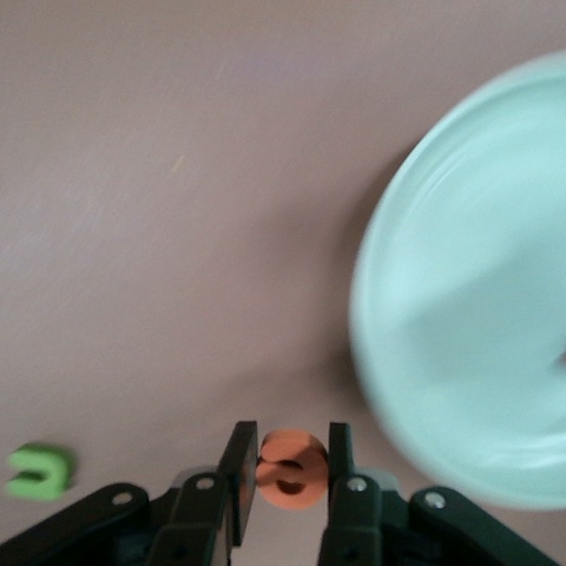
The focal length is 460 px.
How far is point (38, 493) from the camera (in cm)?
21.6
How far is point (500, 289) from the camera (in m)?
0.216
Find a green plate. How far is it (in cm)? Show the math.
Location: (499, 212)
Endpoints: (524, 65), (524, 508)
Size in pixels = 508 - 65 = 443 px
True size ≈ 20.8 cm
Depth = focal length · true size / size in pixels = 460 · 20.8 / 443 = 21.6 cm
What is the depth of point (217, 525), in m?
0.102
